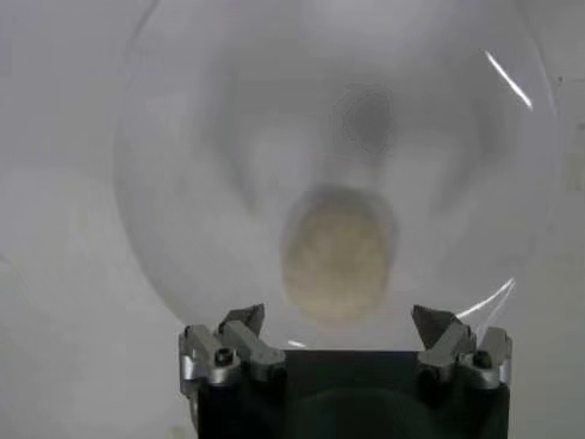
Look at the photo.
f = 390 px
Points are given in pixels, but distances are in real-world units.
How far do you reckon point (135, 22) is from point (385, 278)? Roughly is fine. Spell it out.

Ten inches.

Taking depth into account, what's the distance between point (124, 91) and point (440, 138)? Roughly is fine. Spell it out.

Nine inches.

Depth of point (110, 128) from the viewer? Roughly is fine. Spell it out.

Eleven inches.

